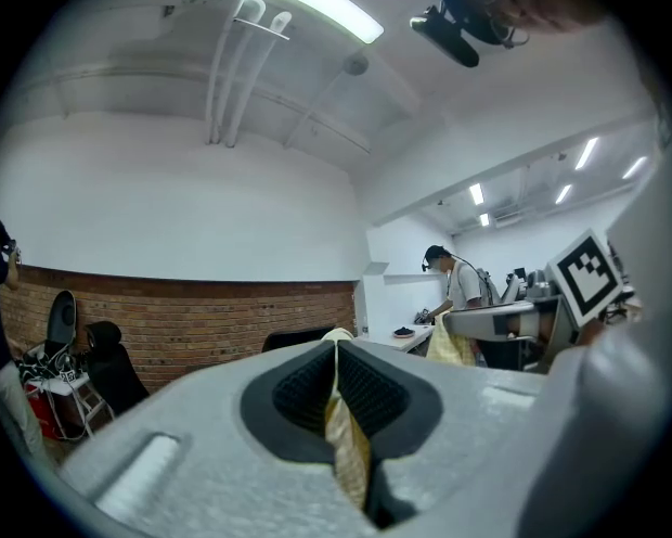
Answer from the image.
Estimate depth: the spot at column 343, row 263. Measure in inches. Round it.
76 inches
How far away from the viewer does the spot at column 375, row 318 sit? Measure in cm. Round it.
200 centimeters
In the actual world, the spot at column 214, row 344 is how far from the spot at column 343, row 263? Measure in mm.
1531 millimeters
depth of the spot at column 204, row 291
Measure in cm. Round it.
112 centimeters
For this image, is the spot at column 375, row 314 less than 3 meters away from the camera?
yep
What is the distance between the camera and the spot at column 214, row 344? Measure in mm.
1094 millimeters
